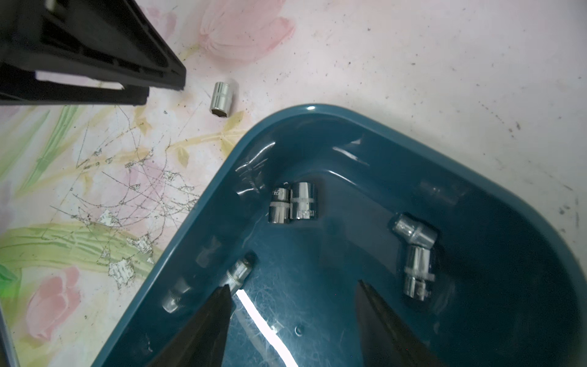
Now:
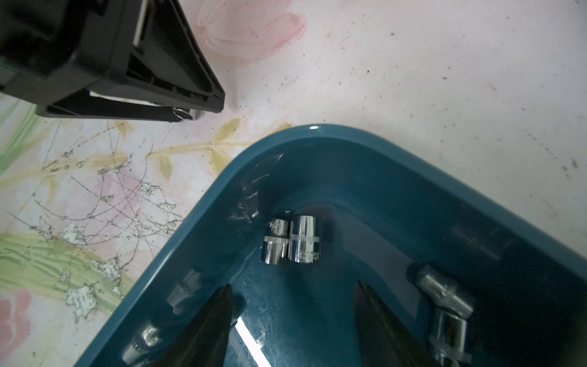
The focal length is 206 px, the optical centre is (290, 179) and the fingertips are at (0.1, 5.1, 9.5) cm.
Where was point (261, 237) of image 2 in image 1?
[267, 203]
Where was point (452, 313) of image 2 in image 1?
[419, 246]
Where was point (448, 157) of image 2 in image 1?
[417, 128]
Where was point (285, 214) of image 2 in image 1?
[285, 184]
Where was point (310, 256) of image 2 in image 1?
[307, 213]
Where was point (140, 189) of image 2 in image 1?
[163, 177]
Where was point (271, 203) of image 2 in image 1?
[273, 176]
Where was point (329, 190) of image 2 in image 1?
[321, 162]
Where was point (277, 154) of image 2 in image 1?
[275, 131]
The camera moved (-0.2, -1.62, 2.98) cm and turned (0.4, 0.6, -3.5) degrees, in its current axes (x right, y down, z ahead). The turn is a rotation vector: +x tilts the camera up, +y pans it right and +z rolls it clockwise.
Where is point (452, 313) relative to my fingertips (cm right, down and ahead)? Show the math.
In image 1: (419, 246)
Lens distortion: small
With the camera's turn undone = (419, 246) rotated by (-0.4, -0.6, 3.5) degrees = (412, 255)
Parallax in y = 255 - 313 = -58 px
Pixels from centre = 255 - 179 = 76 px
Depth = (focal length * move down - pixels from centre * move ahead) / parallax = (206 * (-1.62) - 76 * 2.98) / (-58) = (-333.72 - 226.48) / (-58) = -560.2 / (-58) = 9.7 cm
Right of the camera: about 7.6 cm
Down from the camera: about 5.9 cm
Offset = (right, down, depth) - fingertips = (7.6, 5.9, 9.7) - (0.1, 5.1, 9.5) = (7.5, 0.8, 0.2) cm
If I closed now, would that point be between the fingertips? no
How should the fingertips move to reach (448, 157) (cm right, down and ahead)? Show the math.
In image 1: (417, 128)
Lens distortion: small
With the camera's turn undone = (417, 128) rotated by (-0.4, -0.6, 3.5) degrees = (417, 138)
Parallax in x = 417 - 448 = -31 px
Pixels from centre = 417 - 290 = 127 px
Depth = (focal length * move right - pixels from centre * move ahead) / parallax = (206 * (-0.2) - 127 * 2.98) / (-31) = (-41.2 - 378.46) / (-31) = -419.66 / (-31) = 13.5 cm
Right of the camera = (x - centre x) * depth / focal length = (448 - 290) * 13.5 / 206 = 10.4 cm
Down from the camera = (y - centre y) * depth / focal length = (157 - 179) * 13.5 / 206 = -1.4 cm
Offset = (right, down, depth) - fingertips = (10.4, -1.4, 13.5) - (0.1, 5.1, 9.5) = (10.3, -6.5, 4.0) cm
If I closed now, would that point be between the fingertips? no
